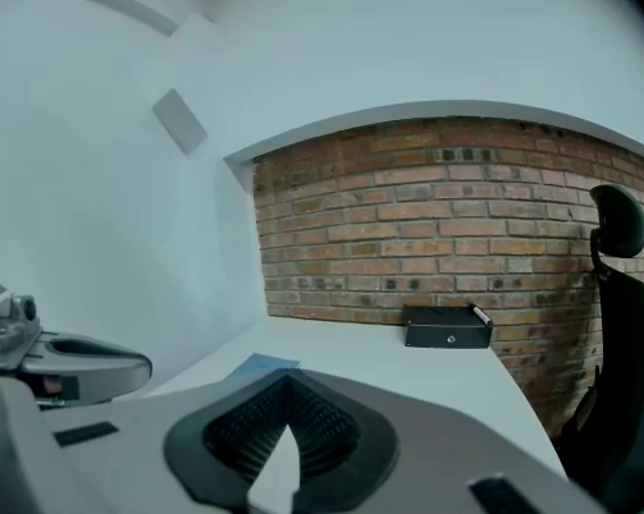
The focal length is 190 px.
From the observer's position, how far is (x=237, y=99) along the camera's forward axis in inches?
22.59

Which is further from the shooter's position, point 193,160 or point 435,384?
point 193,160

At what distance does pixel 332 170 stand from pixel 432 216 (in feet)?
1.206

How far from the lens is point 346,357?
47.2 cm

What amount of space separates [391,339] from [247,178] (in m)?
0.805

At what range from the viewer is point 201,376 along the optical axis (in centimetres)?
37.7

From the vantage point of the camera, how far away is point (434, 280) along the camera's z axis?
1.969 feet

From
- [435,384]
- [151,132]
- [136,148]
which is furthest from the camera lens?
[151,132]

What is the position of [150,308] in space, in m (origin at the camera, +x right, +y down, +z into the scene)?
(-0.542, 0.157, 0.461)

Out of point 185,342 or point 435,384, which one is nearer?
point 435,384

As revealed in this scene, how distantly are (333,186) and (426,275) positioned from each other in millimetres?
436

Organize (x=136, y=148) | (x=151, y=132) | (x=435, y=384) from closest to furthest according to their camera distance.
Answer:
1. (x=435, y=384)
2. (x=136, y=148)
3. (x=151, y=132)

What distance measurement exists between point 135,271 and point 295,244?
0.561 meters

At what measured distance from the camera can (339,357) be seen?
18.69 inches

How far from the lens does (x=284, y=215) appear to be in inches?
29.27

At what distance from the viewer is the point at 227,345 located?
532 millimetres

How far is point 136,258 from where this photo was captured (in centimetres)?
43.6

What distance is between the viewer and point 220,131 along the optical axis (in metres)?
0.605

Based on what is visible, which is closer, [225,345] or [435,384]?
[435,384]

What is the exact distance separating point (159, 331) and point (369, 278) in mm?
740

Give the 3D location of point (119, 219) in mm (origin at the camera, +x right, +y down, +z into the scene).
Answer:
(-585, -130, 390)

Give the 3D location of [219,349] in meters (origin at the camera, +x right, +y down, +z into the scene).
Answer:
(-0.313, 0.287, 0.506)

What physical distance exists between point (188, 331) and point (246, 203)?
554mm
